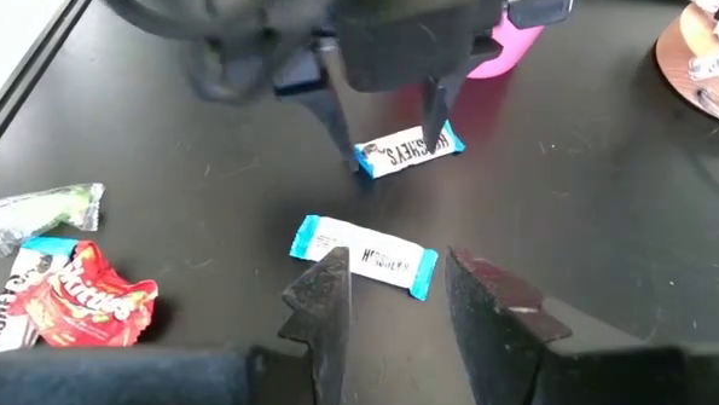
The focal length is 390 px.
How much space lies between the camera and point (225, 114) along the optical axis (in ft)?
1.025

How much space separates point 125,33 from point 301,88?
258mm

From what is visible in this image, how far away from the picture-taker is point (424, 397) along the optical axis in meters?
0.227

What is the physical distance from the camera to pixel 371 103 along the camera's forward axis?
0.328 metres

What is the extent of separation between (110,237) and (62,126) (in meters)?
0.110

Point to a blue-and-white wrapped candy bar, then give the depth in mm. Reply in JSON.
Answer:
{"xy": [409, 150], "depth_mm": 301}

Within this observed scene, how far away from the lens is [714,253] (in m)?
0.284

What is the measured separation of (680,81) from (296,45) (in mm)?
362

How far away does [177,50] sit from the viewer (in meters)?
0.343

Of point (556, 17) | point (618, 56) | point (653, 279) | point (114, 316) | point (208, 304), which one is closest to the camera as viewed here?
point (556, 17)

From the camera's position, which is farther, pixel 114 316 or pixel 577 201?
pixel 577 201

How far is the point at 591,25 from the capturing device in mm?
396

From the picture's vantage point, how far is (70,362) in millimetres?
35

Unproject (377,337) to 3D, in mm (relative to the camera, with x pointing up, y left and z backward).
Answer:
(-83, -11, -241)

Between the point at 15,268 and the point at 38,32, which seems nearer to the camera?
the point at 15,268

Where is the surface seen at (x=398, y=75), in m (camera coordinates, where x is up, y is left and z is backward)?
(0.046, -0.014, -0.143)

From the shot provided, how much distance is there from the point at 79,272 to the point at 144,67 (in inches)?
7.54

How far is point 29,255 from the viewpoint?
0.239 metres
